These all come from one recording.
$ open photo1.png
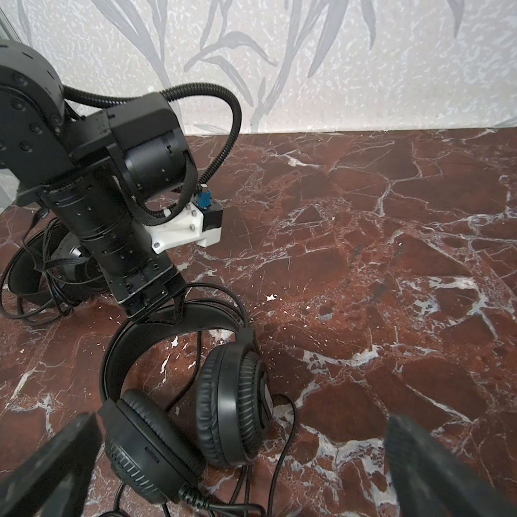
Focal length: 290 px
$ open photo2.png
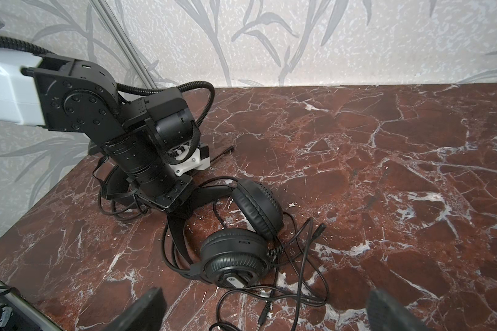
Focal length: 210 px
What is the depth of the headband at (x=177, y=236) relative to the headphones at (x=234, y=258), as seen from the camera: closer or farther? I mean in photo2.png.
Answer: Farther
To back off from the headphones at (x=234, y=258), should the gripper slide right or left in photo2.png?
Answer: Right
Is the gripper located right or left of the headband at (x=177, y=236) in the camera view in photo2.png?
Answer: Right
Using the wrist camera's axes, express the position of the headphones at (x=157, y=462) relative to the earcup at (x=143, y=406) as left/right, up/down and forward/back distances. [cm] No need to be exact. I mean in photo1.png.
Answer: 2 cm to the right, 3 cm down, 2 cm back
